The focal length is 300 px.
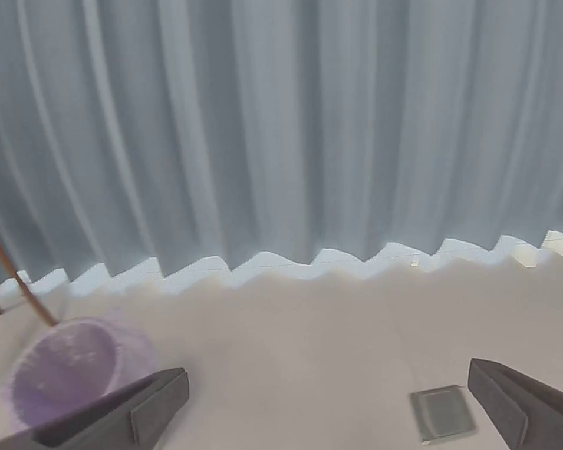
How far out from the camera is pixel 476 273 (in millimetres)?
788

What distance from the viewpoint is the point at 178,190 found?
0.857 meters

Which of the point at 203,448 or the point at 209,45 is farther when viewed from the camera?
the point at 209,45

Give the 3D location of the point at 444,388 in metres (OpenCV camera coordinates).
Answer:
(0.330, 0.347, 0.530)

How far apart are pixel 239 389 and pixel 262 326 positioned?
18.2cm

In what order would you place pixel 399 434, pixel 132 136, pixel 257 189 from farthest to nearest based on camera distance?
1. pixel 257 189
2. pixel 132 136
3. pixel 399 434

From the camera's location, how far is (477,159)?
0.696 meters

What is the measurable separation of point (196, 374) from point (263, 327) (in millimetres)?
202

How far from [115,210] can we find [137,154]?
23.8cm

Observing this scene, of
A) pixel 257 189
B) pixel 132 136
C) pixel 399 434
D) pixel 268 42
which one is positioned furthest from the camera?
pixel 257 189

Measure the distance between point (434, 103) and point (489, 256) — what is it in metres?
0.539

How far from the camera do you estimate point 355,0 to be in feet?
1.762

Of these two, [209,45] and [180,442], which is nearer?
[180,442]

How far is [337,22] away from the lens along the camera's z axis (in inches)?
22.71

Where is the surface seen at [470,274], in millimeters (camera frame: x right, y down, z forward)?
(559, 150, 792)

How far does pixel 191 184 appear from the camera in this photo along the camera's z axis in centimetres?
86.4

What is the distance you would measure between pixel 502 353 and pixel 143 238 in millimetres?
1076

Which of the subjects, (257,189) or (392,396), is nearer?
(392,396)

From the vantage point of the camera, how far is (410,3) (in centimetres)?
52.2

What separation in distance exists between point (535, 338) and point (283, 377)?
62.3 cm

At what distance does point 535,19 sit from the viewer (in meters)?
0.470

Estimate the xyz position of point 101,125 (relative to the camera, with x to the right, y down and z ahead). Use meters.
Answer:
(-0.505, -0.268, 0.775)

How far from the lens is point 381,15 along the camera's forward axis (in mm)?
535
